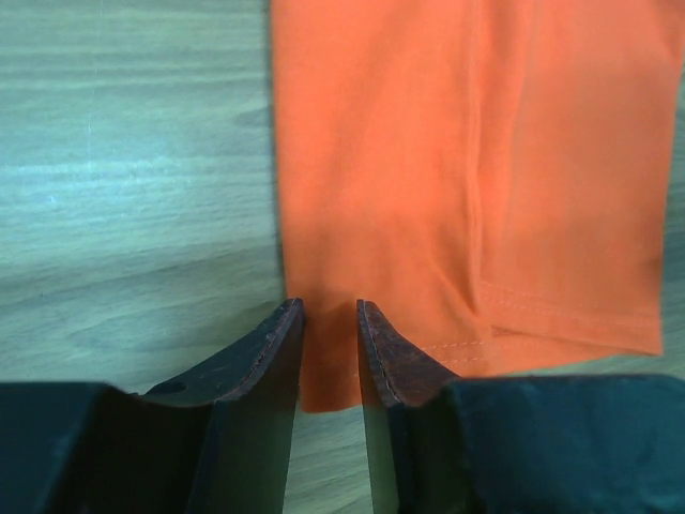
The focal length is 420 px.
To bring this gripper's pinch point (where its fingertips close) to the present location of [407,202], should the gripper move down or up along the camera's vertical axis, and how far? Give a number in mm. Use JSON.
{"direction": "up", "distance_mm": 40}

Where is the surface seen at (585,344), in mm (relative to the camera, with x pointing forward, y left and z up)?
(197, -114, -38)

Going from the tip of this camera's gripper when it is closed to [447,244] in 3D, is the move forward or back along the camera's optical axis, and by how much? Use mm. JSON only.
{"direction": "forward", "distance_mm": 22}

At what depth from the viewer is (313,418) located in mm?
163

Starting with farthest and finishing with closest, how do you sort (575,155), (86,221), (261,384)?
(575,155) > (86,221) > (261,384)

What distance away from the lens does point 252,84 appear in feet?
0.484

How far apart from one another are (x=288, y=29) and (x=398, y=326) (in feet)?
0.386

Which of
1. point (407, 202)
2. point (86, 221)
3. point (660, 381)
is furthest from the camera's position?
point (407, 202)

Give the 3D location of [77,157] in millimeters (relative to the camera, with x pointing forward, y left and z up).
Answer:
(133, 86, 34)

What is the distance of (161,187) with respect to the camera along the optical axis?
141 mm

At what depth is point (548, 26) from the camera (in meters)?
0.181

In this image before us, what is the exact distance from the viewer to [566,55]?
186mm

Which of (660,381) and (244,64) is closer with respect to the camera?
(660,381)

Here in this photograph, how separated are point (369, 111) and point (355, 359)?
0.312 feet

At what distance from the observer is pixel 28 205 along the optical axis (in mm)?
129

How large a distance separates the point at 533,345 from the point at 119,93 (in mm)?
191

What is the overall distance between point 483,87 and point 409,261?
0.080 m

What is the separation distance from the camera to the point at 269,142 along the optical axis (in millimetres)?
151

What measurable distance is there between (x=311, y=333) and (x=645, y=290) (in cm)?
17.3

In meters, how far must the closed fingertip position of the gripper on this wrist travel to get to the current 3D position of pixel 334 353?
0.022

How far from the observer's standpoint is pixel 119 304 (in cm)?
13.9

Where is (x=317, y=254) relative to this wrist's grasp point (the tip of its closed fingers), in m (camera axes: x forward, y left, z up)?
(0.006, 0.005, 0.019)

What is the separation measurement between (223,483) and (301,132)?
120mm

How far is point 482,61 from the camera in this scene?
173 mm

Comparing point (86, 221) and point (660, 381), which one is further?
point (86, 221)

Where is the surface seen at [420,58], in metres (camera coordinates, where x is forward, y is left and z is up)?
(0.163, -0.029, 0.080)
